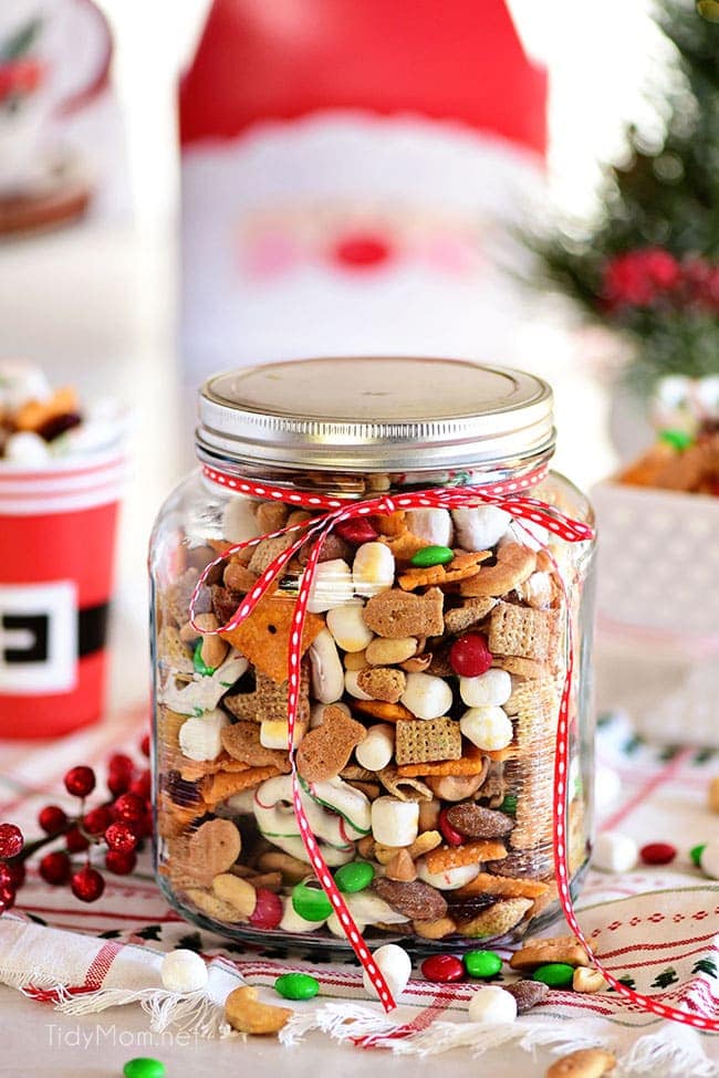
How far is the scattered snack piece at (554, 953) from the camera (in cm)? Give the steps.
Edge pixels: (509, 961), (587, 955)
True size ≈ 2.4 cm
Size in pixels = √((587 - 509)² + (961 - 955)²) = 78 px
Focal length ≈ 2480 px
Distance = focal length · true size / size in pixels = 2480 · 2.4 / 78 = 76.3 cm
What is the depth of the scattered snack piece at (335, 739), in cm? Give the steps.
Edge pixels: (349, 712), (303, 779)
True size ≈ 2.4 cm
Size in pixels = √((349 - 303)² + (779 - 712)²) = 81 px
Distance = focal length · true size / size in pixels = 2480 · 2.4 / 81 = 73.5 cm
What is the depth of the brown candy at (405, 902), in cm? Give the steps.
Edge pixels: (376, 879), (445, 917)
True size ≈ 2.4 cm
Size in pixels = √((445 - 376)² + (917 - 879)²) = 79 px
Distance = focal length · true size / size in pixels = 2480 · 2.4 / 79 = 75.3 cm
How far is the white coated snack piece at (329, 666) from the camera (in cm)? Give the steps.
Edge pixels: (324, 628), (331, 704)
True size ≈ 2.3 cm
Size in pixels = √((331 - 324)² + (704 - 628)²) = 76 px
Distance = focal length · true size / size in pixels = 2480 · 2.3 / 76 = 75.1 cm
